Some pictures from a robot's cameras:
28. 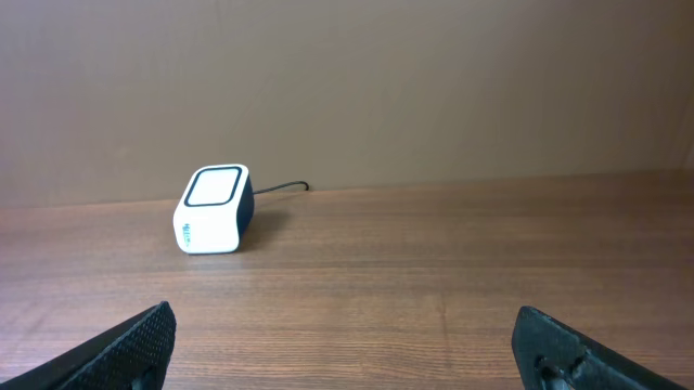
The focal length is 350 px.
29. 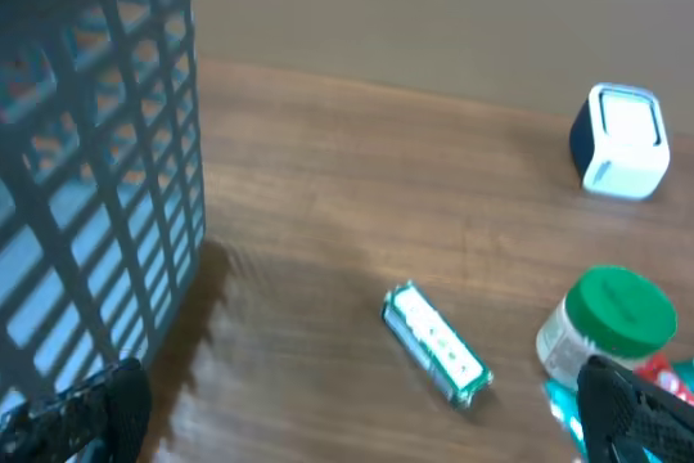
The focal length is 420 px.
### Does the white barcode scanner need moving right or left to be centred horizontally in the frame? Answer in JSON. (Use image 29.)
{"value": "left"}

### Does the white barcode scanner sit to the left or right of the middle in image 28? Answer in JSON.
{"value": "left"}

